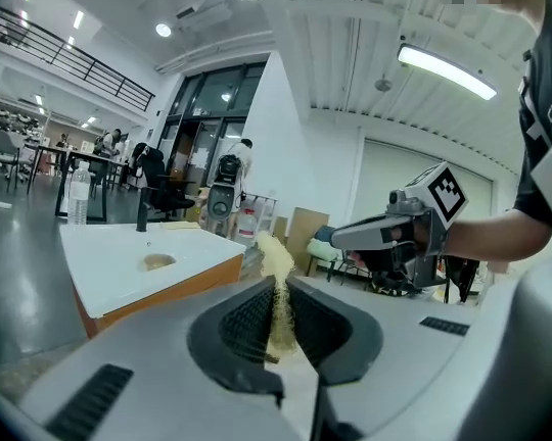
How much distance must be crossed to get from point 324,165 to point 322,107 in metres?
1.15

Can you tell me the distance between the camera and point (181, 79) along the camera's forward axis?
3559 millimetres

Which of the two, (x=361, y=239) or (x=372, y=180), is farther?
(x=372, y=180)

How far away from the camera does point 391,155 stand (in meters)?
2.27

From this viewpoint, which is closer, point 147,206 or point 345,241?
point 345,241

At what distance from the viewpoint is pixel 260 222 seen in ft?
7.31

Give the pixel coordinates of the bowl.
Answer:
(157, 262)

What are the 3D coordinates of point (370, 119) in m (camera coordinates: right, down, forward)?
(1.737, -1.805, 2.183)

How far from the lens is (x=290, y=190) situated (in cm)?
273.1

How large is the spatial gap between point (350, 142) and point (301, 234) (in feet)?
6.20

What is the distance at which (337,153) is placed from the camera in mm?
2458

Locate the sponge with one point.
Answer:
[273,256]

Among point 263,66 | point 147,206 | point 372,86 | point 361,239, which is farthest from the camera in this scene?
point 263,66

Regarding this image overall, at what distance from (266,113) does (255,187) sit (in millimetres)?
1597

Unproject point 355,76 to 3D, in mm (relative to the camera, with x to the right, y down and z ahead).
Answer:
(1060, -1900, 1386)

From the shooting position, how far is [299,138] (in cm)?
261.6

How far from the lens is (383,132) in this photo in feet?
7.08

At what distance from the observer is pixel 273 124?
272.8 cm

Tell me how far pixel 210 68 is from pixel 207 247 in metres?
5.86
